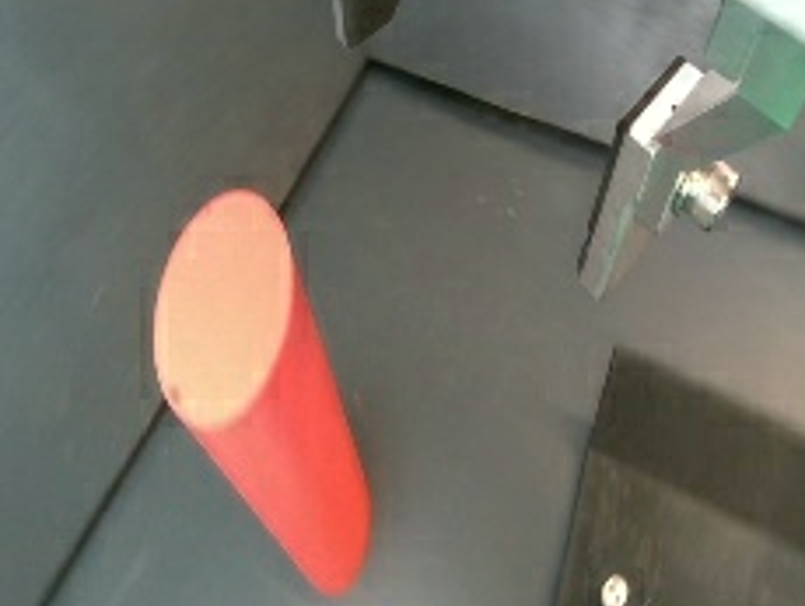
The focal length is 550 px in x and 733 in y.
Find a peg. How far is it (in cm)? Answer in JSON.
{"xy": [260, 397], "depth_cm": 13.1}
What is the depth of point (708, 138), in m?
0.104
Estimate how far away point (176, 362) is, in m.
0.134
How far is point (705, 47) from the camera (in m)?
0.325
